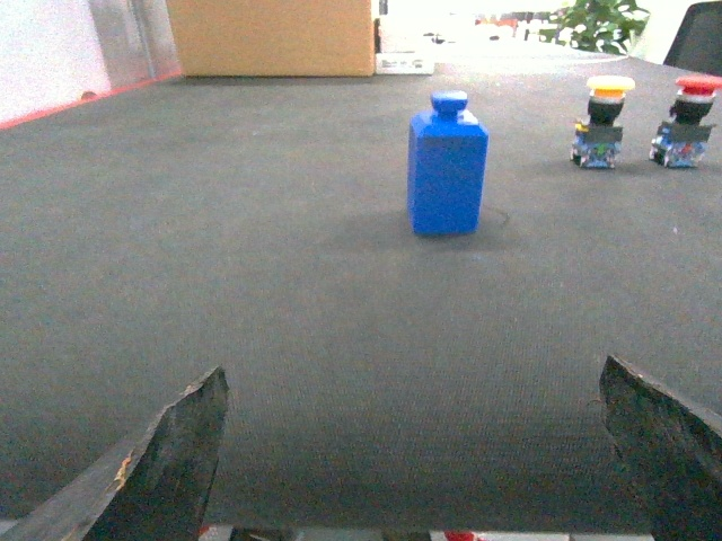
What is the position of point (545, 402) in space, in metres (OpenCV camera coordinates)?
(0.075, 0.053, 0.198)

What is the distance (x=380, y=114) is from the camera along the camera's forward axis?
2.232 feet

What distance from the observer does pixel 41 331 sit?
9.38 inches

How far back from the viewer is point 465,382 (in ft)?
0.681

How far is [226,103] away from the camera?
0.773 metres

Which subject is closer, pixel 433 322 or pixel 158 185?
pixel 433 322

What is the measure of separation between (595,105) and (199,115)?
0.554m

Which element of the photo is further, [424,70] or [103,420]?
[424,70]

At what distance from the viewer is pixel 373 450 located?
0.618 ft

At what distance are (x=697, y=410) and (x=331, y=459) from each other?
14.2 cm

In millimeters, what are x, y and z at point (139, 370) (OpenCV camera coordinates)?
(-110, 42, 216)

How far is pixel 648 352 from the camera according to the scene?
0.220 meters

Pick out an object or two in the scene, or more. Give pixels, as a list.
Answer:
- cardboard box (270,37)

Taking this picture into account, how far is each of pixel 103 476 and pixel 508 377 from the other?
0.176 metres

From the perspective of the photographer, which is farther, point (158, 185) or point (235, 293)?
point (158, 185)

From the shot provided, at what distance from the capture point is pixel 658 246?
11.97 inches

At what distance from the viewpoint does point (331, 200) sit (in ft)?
1.263
